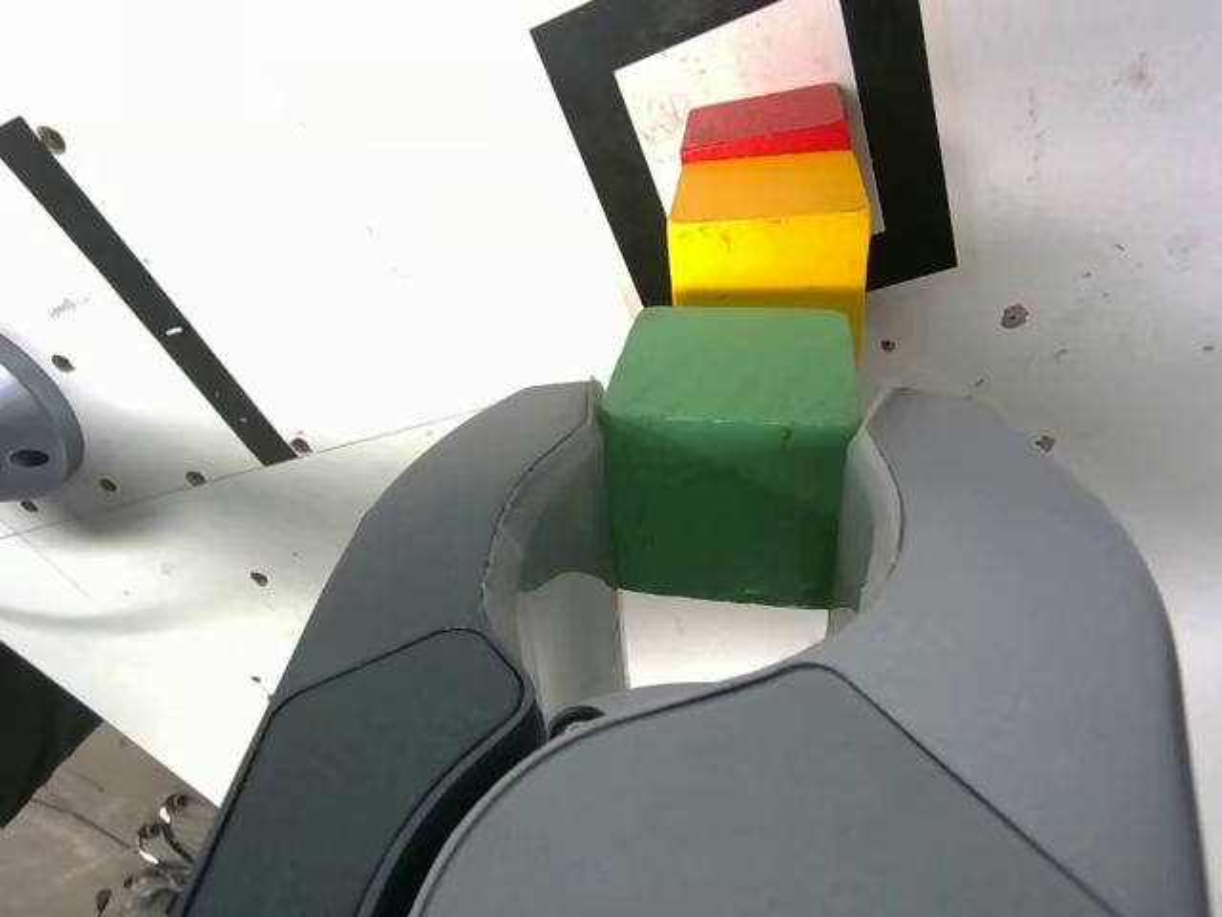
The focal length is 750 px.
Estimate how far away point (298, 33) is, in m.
0.215
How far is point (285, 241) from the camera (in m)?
0.258
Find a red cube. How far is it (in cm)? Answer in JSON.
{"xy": [766, 125], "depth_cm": 18.5}
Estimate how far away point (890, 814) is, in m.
0.052
